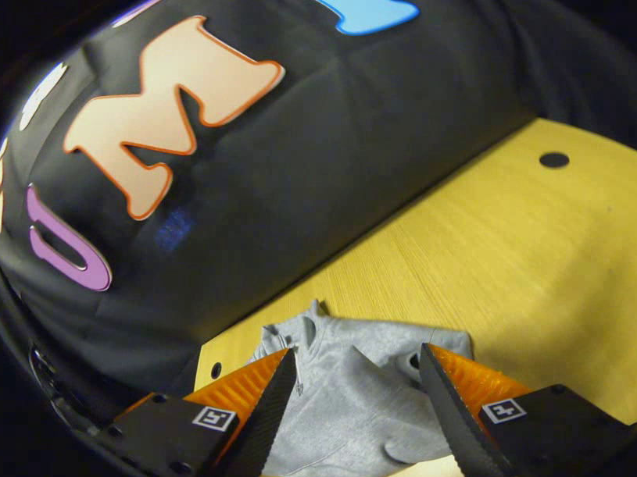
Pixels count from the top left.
The distance from the camera to the spot at pixel (170, 382) exceeds that to the spot at pixel (277, 229) by 15 cm.
The spot at pixel (170, 382) and the spot at pixel (277, 229) are 67 cm apart.
Comparing how far the spot at pixel (432, 393) and the spot at pixel (388, 212) are from the camera, the farther is the spot at pixel (388, 212).
The segment joining the spot at pixel (198, 277) and the spot at pixel (545, 161) has a length of 68 cm.
The camera is separated from the spot at pixel (198, 277) by 44 cm.
The distance from the camera to the spot at pixel (545, 161) comes out to 28 cm.
